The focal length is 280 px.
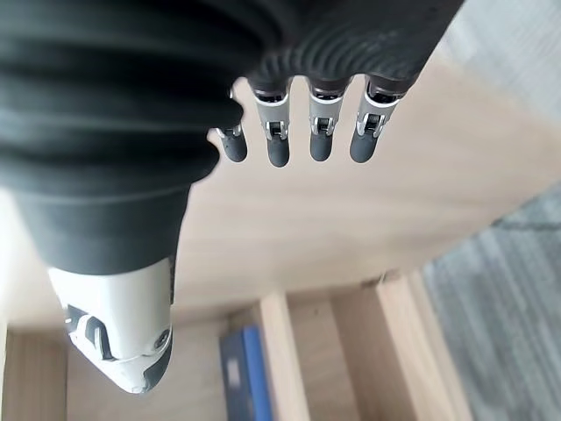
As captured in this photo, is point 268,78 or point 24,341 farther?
point 24,341

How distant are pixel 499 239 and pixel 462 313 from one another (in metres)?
0.20

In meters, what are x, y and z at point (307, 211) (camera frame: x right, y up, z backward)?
(0.050, 0.014, -0.337)

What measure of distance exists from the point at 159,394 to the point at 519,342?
2.650 feet

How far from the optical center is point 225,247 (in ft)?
1.19

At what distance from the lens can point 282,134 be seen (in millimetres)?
147

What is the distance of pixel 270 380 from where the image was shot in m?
0.58

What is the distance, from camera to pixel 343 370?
0.84m

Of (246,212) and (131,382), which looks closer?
(131,382)

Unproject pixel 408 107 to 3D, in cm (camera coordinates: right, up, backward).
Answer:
(11.9, 9.7, -23.4)

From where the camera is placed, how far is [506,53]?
59.7 cm

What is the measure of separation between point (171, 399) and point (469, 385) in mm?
718

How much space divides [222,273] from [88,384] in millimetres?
397

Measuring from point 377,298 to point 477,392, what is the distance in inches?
11.71

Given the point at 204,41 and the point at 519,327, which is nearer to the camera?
the point at 204,41

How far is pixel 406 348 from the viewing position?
73.5 cm

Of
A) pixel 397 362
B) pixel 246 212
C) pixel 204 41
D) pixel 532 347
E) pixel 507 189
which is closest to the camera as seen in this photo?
pixel 204 41

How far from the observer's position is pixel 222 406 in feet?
2.31

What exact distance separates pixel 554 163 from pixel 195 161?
59.9 cm

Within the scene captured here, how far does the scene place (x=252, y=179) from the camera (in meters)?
0.26

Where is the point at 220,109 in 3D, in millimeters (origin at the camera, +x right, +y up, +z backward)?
(-9, 23, -56)

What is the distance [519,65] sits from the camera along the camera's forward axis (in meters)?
0.58

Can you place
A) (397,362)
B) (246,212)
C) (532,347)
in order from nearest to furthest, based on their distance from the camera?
(246,212)
(532,347)
(397,362)
